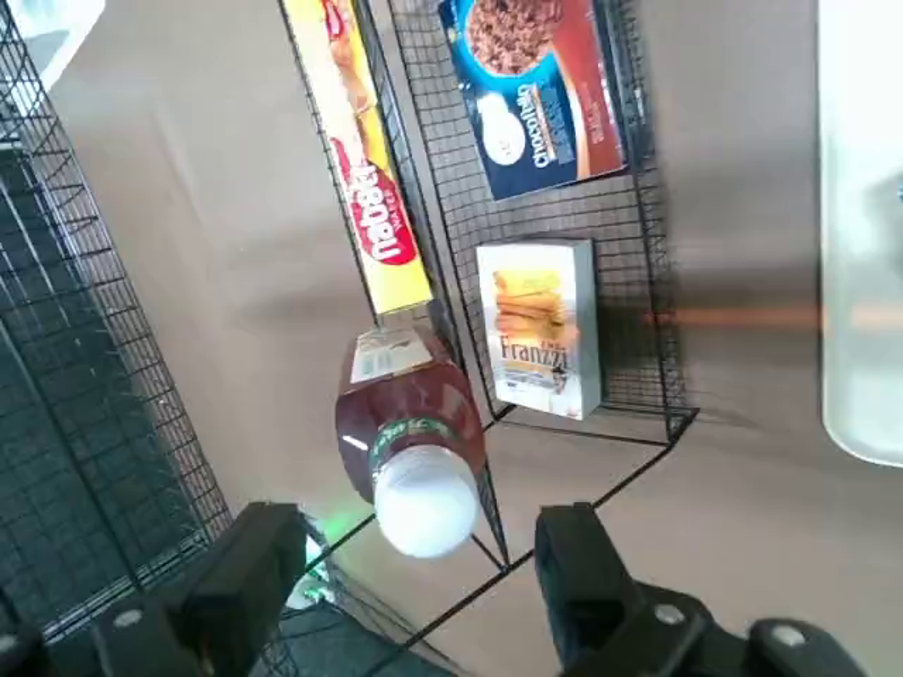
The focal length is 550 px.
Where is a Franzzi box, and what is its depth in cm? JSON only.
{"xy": [536, 327], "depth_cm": 48.3}
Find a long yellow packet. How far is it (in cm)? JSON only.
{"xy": [366, 158], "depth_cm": 31.0}
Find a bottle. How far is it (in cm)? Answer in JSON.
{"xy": [407, 421], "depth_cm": 25.3}
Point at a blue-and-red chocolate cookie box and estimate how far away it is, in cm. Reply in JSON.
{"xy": [546, 90], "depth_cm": 38.5}
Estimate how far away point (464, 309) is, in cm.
58.6
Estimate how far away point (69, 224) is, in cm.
132.1
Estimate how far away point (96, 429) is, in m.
1.530
